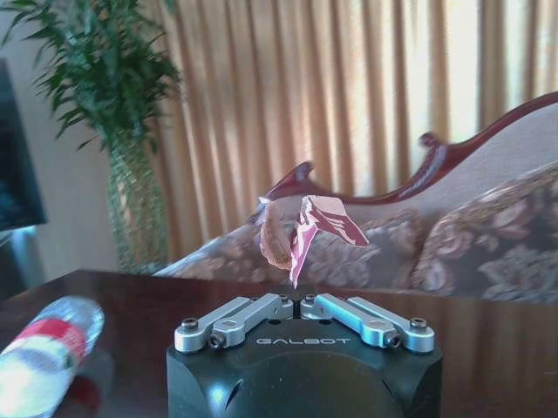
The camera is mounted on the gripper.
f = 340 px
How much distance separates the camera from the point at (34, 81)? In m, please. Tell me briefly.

Looks like 2.25 m.

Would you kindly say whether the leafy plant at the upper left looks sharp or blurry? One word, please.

Blurry

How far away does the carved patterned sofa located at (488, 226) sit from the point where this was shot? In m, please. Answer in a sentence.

Its depth is about 1.16 m.

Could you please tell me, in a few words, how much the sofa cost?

Sorry, the photo can't tell.

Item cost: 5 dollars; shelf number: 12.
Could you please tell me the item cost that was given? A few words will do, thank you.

5 dollars

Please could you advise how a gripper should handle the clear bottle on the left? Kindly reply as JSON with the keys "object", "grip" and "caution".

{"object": "clear bottle", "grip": "hold gently around the body", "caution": "avoid squeezing hard, as it may dent or slip"}

